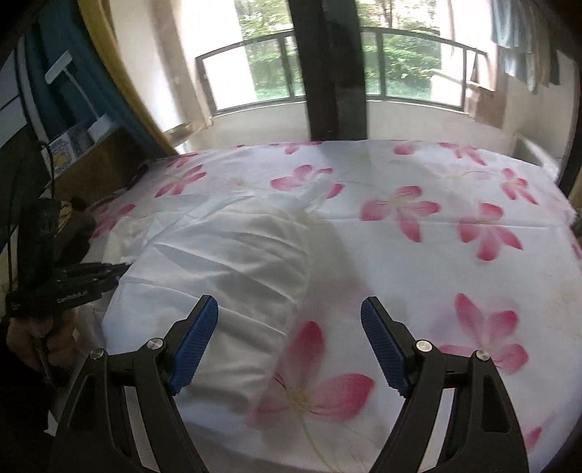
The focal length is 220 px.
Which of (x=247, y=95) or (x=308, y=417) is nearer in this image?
(x=308, y=417)

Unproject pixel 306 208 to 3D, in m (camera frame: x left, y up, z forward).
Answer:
(-0.018, 0.041, 0.265)

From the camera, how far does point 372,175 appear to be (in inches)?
11.52

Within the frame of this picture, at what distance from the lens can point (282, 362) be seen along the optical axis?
151 millimetres

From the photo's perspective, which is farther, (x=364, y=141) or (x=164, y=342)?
(x=364, y=141)

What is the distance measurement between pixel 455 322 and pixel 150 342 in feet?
0.671

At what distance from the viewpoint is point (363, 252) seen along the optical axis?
0.208 metres

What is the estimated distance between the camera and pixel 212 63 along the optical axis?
4.464ft

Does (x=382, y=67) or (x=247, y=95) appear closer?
(x=382, y=67)

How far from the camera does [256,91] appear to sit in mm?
1573

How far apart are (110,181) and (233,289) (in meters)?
0.508

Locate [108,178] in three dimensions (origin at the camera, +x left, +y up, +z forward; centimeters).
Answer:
(43.9, 15.3, 39.2)

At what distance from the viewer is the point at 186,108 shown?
1512 mm

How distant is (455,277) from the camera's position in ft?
0.544

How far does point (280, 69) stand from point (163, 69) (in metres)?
0.953

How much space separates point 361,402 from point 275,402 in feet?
0.198

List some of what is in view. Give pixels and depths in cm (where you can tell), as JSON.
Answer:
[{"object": "flowered sheet", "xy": [437, 225], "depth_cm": 21.1}, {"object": "dark window post", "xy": [334, 68]}]

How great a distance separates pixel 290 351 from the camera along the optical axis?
0.515 ft
